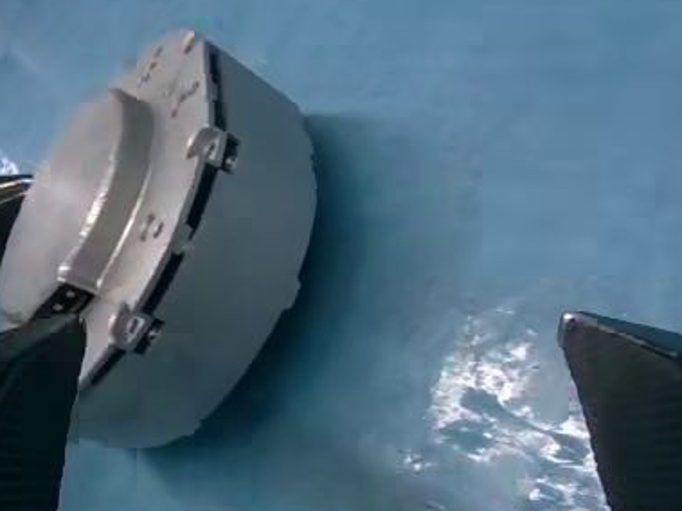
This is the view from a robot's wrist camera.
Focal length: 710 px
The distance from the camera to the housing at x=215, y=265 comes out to 13.1 centimeters.
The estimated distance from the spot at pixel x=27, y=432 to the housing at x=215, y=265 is 6.0 centimeters.
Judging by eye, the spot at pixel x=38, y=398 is 7.8 centimeters from the camera.
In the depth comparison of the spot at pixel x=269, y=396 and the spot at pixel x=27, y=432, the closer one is the spot at pixel x=27, y=432.
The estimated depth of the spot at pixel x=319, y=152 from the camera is 18.0 centimeters.
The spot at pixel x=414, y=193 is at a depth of 15.7 centimeters.
